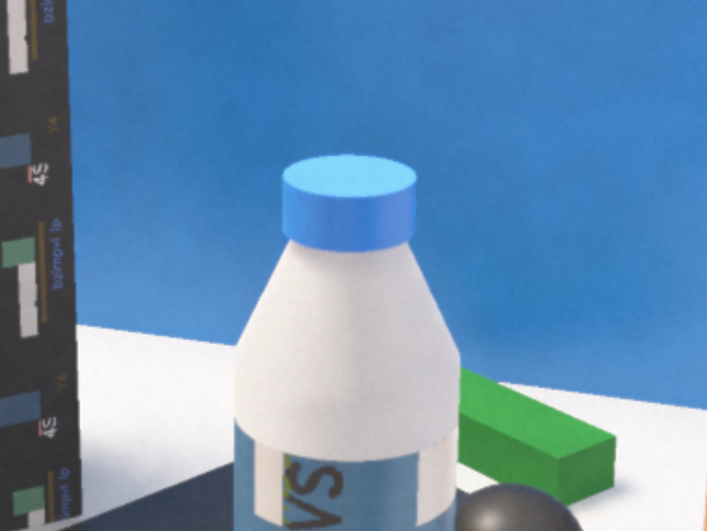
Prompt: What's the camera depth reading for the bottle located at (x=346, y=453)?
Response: 46 centimetres.

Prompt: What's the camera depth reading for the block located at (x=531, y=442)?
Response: 63 centimetres.

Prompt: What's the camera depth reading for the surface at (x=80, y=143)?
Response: 73 centimetres.

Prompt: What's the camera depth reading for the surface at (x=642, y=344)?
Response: 70 centimetres.

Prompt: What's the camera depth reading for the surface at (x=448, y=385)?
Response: 47 centimetres.

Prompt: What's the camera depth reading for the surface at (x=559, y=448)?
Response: 63 centimetres.

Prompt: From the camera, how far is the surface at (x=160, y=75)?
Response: 72 centimetres.

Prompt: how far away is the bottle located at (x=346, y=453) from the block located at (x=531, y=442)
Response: 18 centimetres.

